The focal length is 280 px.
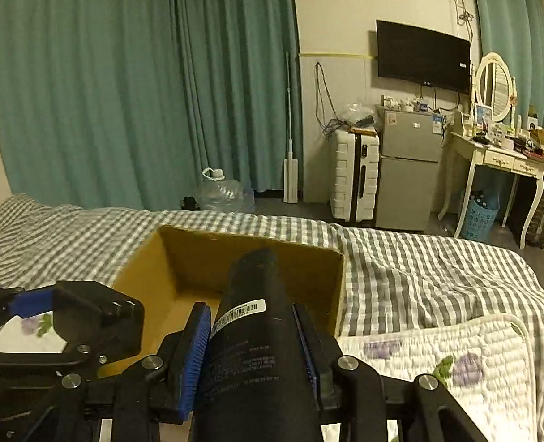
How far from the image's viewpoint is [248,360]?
78 millimetres

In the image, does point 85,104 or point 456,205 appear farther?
point 456,205

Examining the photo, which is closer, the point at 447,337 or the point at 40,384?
the point at 40,384

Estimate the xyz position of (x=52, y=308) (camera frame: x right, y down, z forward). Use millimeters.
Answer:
(-152, 59, 140)

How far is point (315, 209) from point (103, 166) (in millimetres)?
1552

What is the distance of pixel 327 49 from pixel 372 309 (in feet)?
6.395

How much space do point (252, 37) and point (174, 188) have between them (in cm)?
132.2

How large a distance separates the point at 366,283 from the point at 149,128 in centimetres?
171.2

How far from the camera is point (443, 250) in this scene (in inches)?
17.46

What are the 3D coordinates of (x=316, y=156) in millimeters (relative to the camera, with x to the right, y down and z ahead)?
(351, -504, 2095)

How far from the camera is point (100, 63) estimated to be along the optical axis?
1088mm

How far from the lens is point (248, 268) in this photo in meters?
0.144

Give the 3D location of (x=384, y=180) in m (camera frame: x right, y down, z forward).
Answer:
(0.715, -0.264, 1.646)

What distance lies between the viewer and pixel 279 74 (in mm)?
1904

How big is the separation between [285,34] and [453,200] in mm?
1781

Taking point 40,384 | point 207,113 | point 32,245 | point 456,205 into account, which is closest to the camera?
point 40,384

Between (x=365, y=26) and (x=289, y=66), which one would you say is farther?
(x=289, y=66)

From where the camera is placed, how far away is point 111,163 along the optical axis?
4.296 ft

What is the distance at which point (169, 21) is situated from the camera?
165.6 centimetres

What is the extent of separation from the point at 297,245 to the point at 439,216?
207.6 centimetres

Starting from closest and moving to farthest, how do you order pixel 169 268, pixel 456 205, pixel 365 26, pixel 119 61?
1. pixel 169 268
2. pixel 119 61
3. pixel 365 26
4. pixel 456 205

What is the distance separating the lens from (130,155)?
146.3 centimetres

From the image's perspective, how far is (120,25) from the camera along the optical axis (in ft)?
3.804
